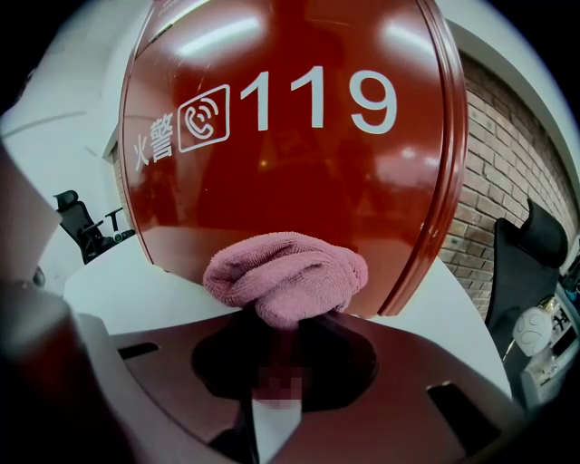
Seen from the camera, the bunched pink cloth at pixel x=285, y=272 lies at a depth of 85 mm.
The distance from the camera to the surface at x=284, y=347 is 84 mm.
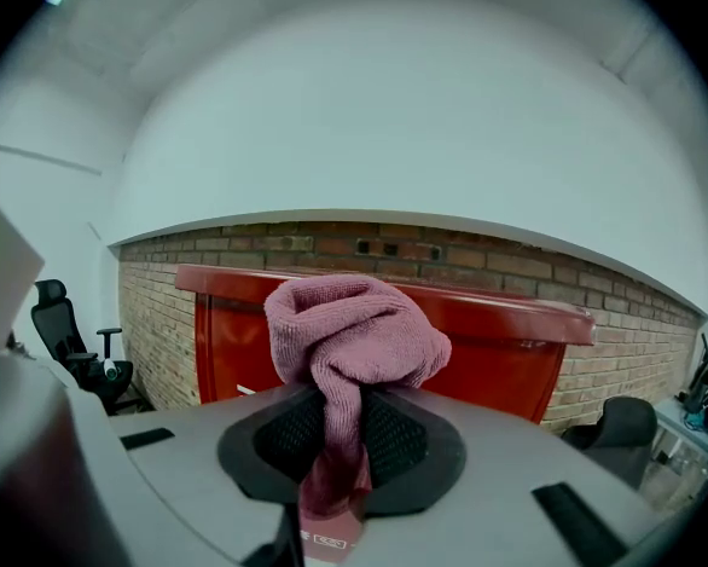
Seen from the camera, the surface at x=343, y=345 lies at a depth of 83 mm.
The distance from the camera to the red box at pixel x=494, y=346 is 99 mm.
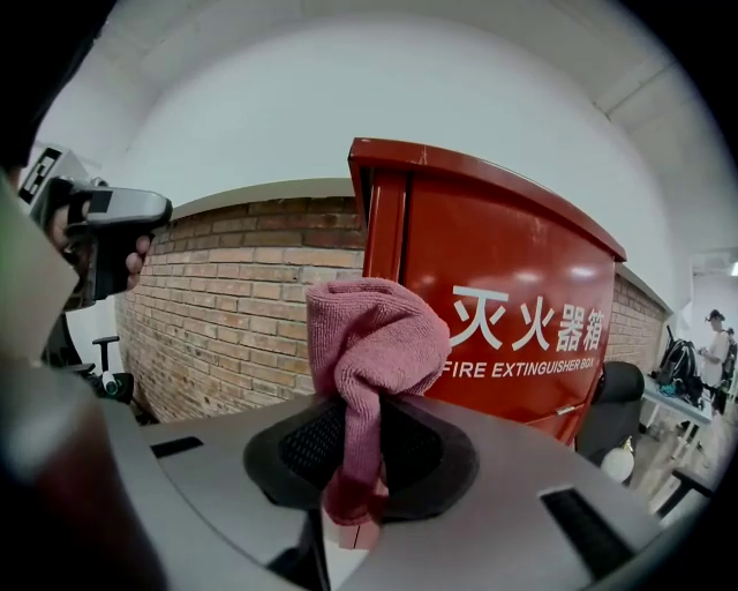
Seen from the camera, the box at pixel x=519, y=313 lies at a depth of 106 mm.
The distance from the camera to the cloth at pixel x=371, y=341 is 95 mm.
